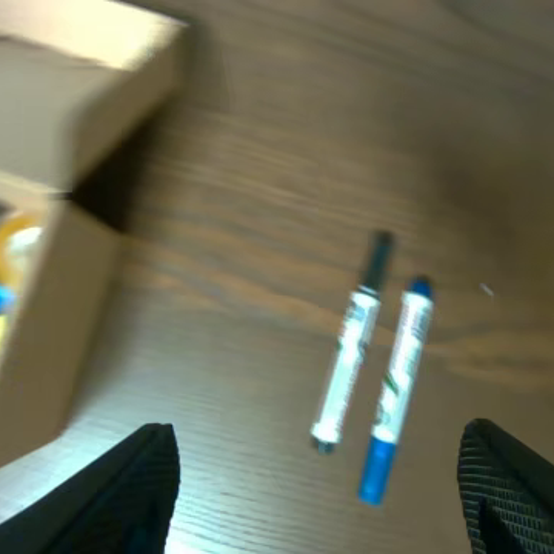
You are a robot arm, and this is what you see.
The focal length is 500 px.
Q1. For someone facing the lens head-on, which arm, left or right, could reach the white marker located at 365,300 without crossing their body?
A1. Left

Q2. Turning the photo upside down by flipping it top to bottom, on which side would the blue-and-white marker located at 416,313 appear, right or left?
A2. Right

